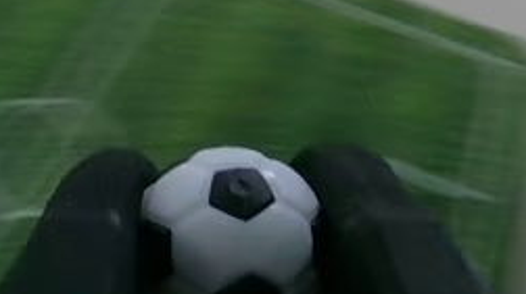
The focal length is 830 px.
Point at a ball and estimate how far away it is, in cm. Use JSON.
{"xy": [228, 215], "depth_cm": 8.4}
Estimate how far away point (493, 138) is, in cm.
21.1
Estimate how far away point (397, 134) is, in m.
0.212
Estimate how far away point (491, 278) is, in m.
0.187
